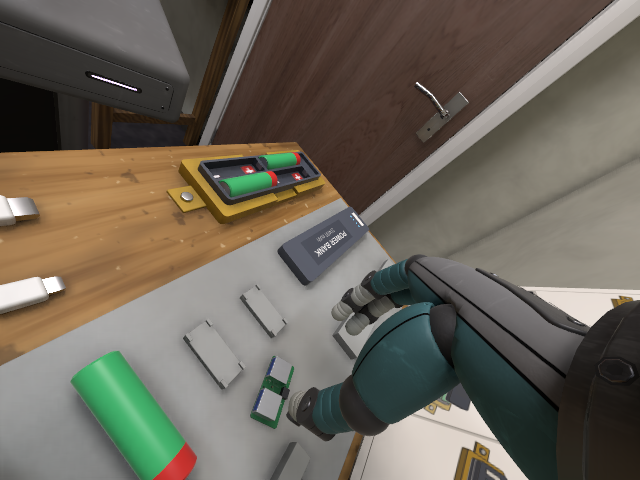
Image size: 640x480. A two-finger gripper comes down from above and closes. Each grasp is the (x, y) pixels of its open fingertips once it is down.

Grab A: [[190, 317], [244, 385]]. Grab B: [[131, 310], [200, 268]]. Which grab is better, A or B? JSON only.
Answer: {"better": "A", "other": "misses"}

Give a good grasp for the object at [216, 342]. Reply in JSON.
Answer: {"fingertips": [[168, 396], [246, 322]]}

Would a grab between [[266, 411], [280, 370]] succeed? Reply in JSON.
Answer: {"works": false, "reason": "too_narrow"}

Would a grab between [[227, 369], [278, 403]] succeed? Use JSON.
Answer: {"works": false, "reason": "slips"}

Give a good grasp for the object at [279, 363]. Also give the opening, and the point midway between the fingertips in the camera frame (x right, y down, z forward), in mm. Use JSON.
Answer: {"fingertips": [[252, 442], [289, 349]], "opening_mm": 59, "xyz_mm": [-31, 102, 161]}

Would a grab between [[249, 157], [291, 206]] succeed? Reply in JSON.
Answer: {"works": true}

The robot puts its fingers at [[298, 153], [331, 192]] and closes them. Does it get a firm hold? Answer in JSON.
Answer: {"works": false, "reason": "slips"}

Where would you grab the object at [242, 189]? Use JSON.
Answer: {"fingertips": [[234, 153], [278, 211]]}

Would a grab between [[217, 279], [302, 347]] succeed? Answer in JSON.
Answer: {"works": true}

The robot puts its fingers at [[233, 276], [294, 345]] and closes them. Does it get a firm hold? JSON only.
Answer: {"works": true}

